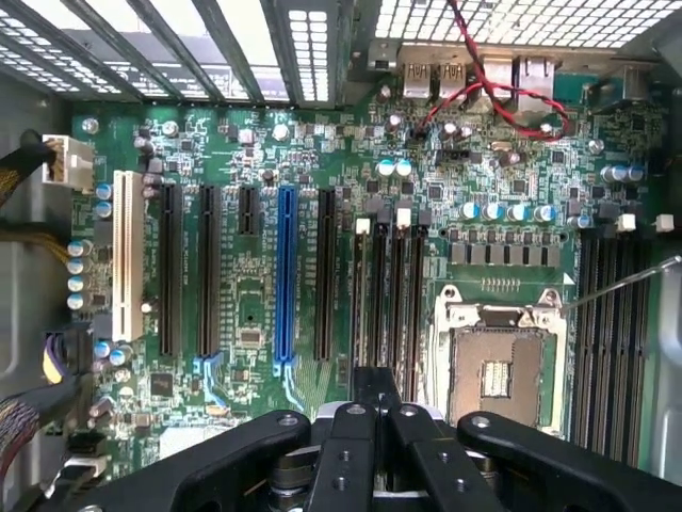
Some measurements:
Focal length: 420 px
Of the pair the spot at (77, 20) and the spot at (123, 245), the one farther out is the spot at (123, 245).
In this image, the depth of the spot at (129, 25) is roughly six inches.
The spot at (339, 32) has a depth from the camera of six inches.
